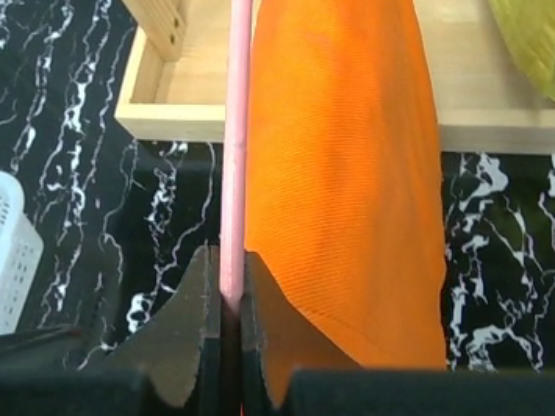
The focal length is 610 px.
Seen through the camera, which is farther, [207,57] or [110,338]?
[207,57]

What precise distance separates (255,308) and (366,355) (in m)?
0.109

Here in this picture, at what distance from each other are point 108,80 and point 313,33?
1.666ft

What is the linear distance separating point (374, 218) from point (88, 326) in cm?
44.5

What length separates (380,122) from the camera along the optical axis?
0.776 ft

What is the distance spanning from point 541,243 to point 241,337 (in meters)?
0.481

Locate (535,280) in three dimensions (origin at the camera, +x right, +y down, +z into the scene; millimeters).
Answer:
(208, 59, 512)

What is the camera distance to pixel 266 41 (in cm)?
23.9

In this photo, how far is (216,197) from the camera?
0.605m

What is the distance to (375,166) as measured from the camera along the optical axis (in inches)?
8.88

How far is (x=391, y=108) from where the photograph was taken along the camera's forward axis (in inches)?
9.95

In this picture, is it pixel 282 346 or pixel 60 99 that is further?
pixel 60 99

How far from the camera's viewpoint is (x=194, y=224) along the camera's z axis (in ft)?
1.970

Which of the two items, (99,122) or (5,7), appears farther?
(5,7)

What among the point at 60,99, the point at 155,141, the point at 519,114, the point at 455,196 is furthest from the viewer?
the point at 60,99

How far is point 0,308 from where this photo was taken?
22.27 inches

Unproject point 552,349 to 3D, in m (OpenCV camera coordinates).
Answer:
(0.213, 0.109, 0.492)

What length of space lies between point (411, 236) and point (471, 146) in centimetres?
31.8

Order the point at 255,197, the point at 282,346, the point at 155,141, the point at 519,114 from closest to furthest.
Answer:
the point at 282,346, the point at 255,197, the point at 519,114, the point at 155,141

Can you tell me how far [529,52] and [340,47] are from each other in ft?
0.791

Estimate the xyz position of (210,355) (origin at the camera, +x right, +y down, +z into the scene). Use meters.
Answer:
(-0.009, 0.020, 0.084)

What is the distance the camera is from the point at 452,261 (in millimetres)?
531

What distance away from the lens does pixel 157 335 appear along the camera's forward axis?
0.295 feet
